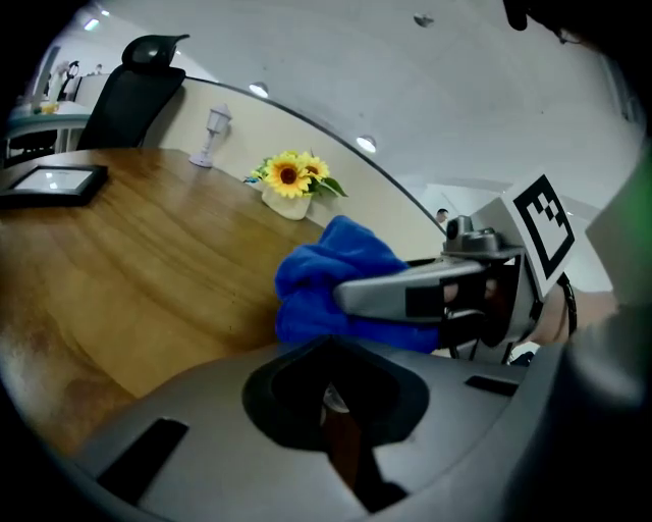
### Point to the cloth, then give the depth in mm.
326,281, 107 mm

### How far back from the lens is the spot at pixel 301,169? Report lengths in mm. A rough figure will do. Just the number.
295

### From this vantage point, how far off is the spot at pixel 404,285? Report lengths in mm. A rough figure will do. Just the number.
85

